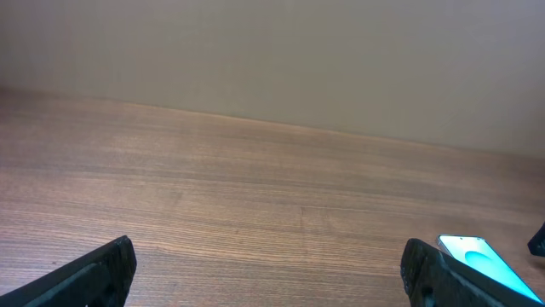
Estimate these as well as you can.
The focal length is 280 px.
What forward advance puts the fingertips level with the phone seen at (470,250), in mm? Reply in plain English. Moving straight along its axis, the tool tip reaches the level of the phone seen at (470,250) after 190mm.
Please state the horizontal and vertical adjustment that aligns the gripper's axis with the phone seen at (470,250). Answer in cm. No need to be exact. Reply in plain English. The alignment correction needed for the phone seen at (470,250) in the gripper's frame is 25cm to the right and 19cm down.
